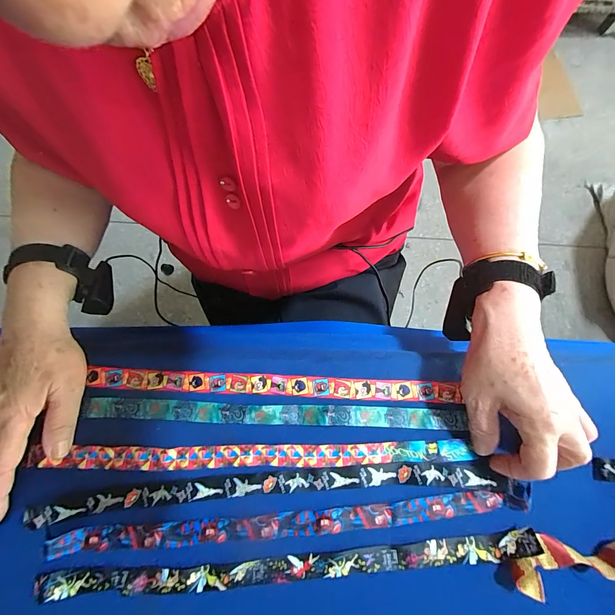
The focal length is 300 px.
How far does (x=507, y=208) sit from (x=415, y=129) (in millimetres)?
130

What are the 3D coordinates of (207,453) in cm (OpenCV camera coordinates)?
(-9.8, 14.4, 29.3)

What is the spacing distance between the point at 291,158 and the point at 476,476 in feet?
1.066

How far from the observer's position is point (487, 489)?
0.280m

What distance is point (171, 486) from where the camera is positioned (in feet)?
0.936

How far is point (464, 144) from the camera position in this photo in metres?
0.242

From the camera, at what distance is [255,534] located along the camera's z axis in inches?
10.82

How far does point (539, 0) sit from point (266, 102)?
156 millimetres

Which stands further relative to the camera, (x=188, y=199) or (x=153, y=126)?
(x=188, y=199)

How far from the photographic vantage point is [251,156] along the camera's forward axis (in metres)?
0.197

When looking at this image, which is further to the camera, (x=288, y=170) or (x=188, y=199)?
(x=188, y=199)

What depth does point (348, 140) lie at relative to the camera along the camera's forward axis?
0.622 feet

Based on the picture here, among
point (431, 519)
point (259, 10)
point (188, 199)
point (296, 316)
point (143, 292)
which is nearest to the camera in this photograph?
point (259, 10)

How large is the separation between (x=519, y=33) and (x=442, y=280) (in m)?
1.004

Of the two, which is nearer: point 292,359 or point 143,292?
point 292,359

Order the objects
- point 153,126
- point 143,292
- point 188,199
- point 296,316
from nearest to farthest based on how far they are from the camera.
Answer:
point 153,126, point 188,199, point 296,316, point 143,292

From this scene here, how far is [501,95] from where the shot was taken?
0.689 feet

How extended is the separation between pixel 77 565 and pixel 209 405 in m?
0.174

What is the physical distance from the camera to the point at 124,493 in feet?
0.935

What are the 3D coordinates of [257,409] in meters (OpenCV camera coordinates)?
(-0.051, 0.103, 0.301)

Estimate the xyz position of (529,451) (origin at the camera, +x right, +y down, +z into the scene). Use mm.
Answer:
(176, 114, 236)

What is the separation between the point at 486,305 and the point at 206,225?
247 millimetres

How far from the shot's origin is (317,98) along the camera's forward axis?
0.555 ft
